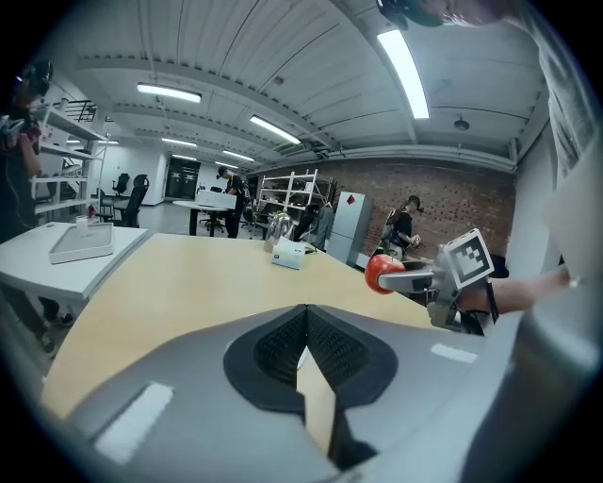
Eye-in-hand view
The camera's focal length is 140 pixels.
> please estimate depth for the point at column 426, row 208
2.08 m.
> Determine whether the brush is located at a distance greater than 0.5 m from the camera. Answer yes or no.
Can't see any brush.
